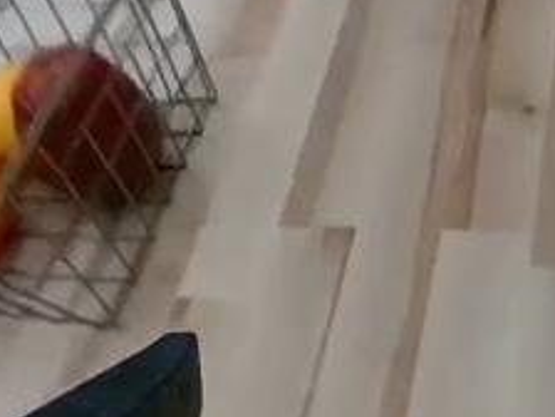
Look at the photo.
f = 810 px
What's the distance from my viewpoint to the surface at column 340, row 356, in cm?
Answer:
35.9
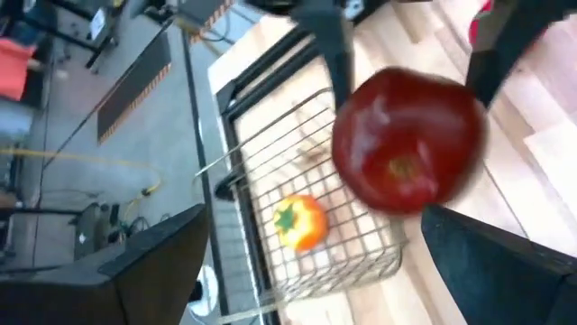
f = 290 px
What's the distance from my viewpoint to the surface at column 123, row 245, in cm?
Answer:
7.3
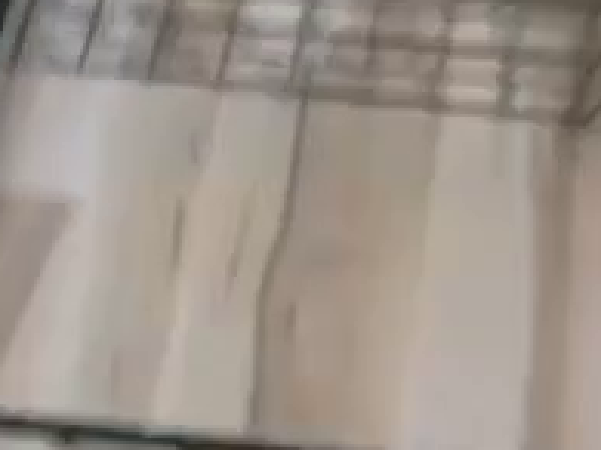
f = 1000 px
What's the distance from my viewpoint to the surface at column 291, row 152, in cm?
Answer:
40.2
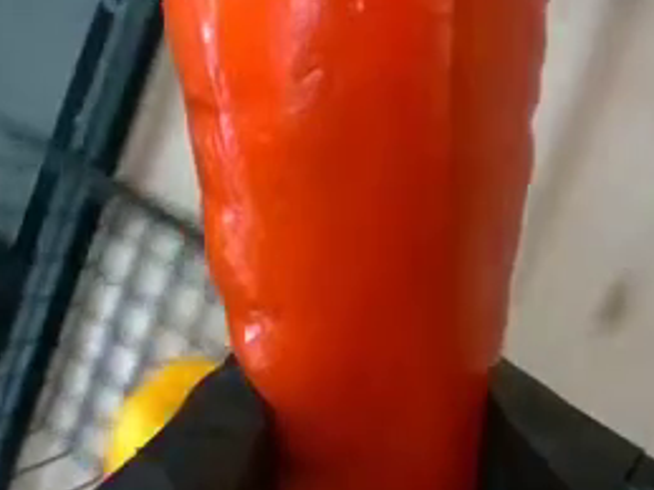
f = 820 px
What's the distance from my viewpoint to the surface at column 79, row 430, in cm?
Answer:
46.7
